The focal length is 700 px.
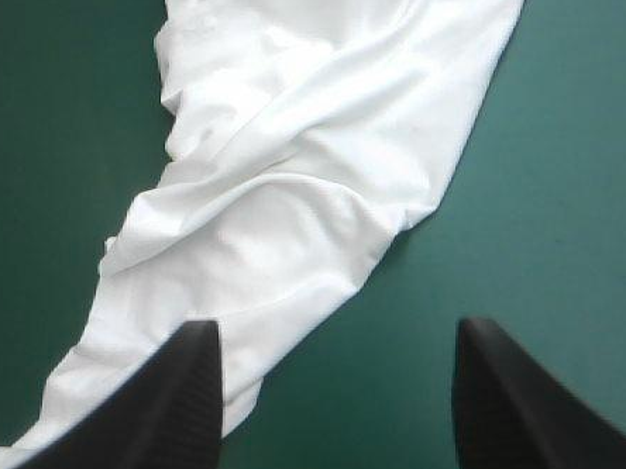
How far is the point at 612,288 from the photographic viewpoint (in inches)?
14.77

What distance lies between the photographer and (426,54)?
17.33 inches

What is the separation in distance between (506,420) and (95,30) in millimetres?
485

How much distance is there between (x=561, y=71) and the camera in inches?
16.64

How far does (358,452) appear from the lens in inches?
14.71

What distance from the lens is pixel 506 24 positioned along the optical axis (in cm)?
43.8

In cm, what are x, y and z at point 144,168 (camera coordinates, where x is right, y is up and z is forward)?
(-11.0, 4.4, 45.7)

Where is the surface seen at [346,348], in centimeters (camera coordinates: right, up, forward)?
(1.9, -6.3, 39.2)

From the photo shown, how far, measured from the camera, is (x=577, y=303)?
14.79 inches

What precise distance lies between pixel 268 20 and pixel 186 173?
13.3cm

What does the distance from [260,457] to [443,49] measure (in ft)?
0.88

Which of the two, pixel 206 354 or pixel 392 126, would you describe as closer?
pixel 206 354

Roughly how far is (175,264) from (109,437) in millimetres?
346

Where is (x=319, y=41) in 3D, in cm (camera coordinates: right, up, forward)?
(0.4, 13.0, 46.2)

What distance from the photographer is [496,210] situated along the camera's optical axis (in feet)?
1.31

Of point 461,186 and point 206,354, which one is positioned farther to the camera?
point 461,186

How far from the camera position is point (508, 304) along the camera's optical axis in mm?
383

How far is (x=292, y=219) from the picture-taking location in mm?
417

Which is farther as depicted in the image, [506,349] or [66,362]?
[66,362]

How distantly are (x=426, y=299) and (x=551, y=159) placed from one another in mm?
112

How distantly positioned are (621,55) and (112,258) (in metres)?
0.33
